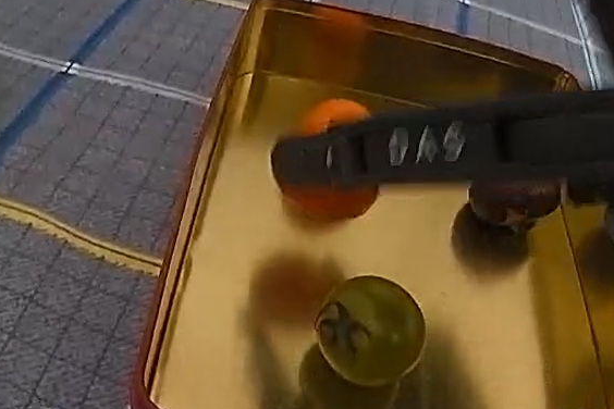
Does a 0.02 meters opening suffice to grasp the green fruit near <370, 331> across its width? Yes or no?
no
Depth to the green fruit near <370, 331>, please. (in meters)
0.215 meters
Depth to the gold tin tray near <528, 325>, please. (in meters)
0.271 meters
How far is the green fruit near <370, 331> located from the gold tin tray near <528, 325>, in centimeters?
9.2 centimeters
